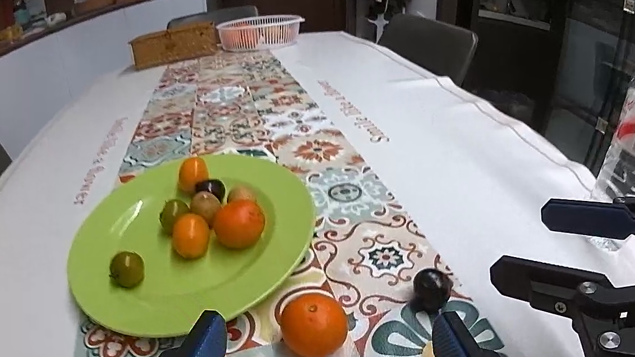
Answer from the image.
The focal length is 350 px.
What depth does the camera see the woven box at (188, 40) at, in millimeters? 829 millimeters
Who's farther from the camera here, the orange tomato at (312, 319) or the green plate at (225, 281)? The green plate
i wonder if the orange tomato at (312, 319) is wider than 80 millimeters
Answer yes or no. No
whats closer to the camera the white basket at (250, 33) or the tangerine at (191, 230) The tangerine
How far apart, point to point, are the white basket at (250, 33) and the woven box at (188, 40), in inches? 7.2 inches
